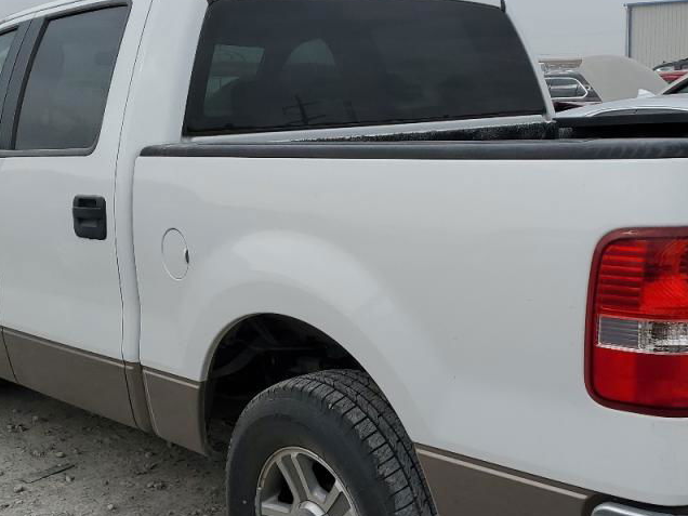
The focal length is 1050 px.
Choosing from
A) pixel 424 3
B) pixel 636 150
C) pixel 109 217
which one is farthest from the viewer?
pixel 424 3

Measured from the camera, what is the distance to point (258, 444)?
2.83 metres

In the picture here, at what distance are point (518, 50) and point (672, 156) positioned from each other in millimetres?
2444

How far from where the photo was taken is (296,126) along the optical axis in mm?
3523

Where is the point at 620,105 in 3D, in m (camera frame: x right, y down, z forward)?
(1.14, -0.63, 4.27)

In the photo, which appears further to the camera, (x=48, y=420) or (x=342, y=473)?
(x=48, y=420)

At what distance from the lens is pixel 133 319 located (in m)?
3.31

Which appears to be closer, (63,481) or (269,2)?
(269,2)

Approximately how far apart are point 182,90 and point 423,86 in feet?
3.23

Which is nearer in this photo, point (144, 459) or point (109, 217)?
point (109, 217)

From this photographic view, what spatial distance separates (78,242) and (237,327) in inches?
32.5

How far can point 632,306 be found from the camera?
1.93 meters

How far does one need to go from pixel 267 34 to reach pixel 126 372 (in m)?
1.19

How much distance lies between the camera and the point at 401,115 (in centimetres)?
377

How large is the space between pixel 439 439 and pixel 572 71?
78.4ft

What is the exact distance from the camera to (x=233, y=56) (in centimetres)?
342

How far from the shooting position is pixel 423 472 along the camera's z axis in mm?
2396

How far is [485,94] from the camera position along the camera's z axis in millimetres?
4069

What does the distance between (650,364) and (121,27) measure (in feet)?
7.44

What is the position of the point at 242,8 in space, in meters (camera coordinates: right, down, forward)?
(-0.32, -0.80, 3.42)

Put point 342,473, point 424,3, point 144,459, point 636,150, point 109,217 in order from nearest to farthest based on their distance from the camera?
point 636,150, point 342,473, point 109,217, point 424,3, point 144,459

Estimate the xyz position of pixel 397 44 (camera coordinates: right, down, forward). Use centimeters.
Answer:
(20, -77, 380)

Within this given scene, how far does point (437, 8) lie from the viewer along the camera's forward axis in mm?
3949
